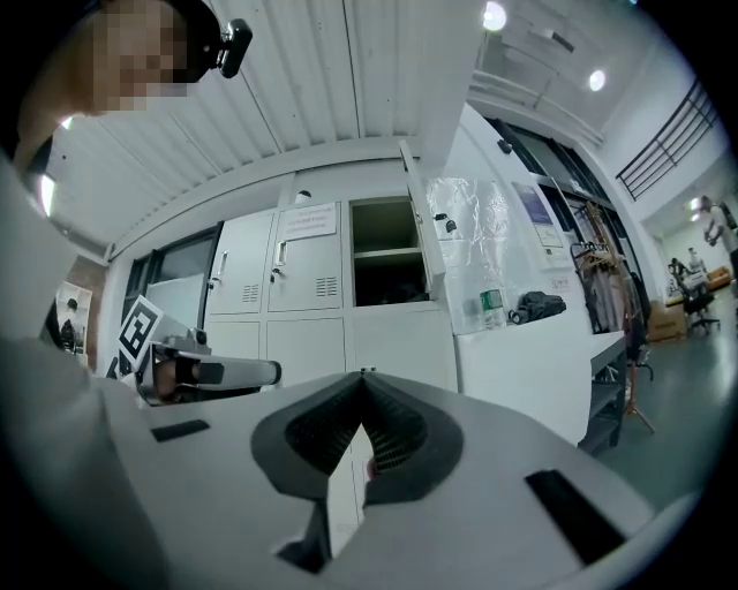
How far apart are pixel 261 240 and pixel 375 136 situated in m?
1.40

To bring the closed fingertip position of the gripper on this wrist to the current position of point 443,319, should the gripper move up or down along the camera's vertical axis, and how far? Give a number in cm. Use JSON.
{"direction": "down", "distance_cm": 3.1}

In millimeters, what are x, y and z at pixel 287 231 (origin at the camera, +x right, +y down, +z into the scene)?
(-307, -235, 621)

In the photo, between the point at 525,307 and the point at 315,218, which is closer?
the point at 525,307

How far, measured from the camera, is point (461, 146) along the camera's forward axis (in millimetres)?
1312

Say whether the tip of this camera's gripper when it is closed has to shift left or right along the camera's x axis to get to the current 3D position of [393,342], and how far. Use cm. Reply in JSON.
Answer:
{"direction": "right", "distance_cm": 8.4}

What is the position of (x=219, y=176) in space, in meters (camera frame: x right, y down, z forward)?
(-1.558, -1.218, 1.309)

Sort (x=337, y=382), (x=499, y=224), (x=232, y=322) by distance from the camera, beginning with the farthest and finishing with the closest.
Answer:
(x=499, y=224), (x=232, y=322), (x=337, y=382)

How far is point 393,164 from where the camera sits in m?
1.29

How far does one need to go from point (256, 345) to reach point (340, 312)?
31.1 cm

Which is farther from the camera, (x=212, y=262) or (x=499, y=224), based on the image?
(x=212, y=262)

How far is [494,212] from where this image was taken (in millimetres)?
624

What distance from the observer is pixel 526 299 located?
0.50 metres

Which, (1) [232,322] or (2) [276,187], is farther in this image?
(2) [276,187]

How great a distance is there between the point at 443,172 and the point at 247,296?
5.350 feet

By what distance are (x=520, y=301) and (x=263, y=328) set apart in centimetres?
91.8

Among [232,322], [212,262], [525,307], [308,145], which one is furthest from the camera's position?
[212,262]

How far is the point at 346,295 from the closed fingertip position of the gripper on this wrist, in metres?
0.44

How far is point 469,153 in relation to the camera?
1282 millimetres

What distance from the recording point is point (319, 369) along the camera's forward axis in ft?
1.58

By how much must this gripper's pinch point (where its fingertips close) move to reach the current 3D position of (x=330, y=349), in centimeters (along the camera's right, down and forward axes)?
(-10.2, 11.9, 39.1)

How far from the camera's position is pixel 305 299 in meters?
0.54

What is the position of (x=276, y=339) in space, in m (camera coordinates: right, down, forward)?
(-0.293, 0.153, 0.515)

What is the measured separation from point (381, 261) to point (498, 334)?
0.48 meters

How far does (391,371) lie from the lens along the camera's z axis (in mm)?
468

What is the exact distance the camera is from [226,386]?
12.5cm

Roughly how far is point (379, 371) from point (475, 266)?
0.49 m
